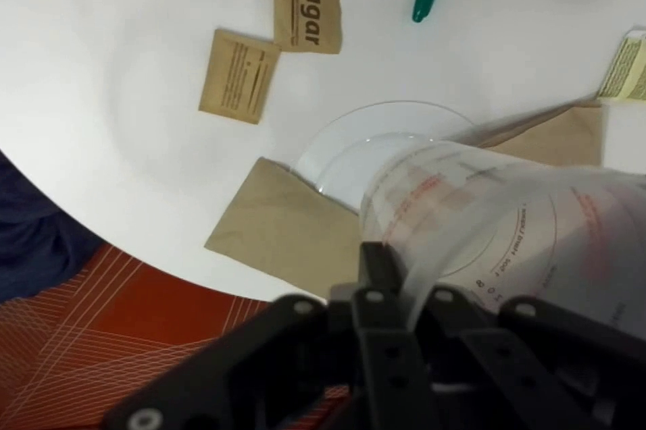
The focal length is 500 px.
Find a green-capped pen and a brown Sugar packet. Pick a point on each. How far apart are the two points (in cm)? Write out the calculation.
Green-capped pen: pixel (424, 0), depth: about 33.2 cm
Brown Sugar packet: pixel (297, 15), depth: about 33.9 cm
Difference in the image plane: about 8.5 cm
Depth difference = 33.9 - 33.2 = 0.7 cm
Distance = sqrt(difference in the image plane^2 + depth difference^2) = sqrt(8.5^2 + 0.7^2) = 8.5 cm
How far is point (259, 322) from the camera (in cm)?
11.3
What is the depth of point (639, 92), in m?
0.375
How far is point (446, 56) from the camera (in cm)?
36.1
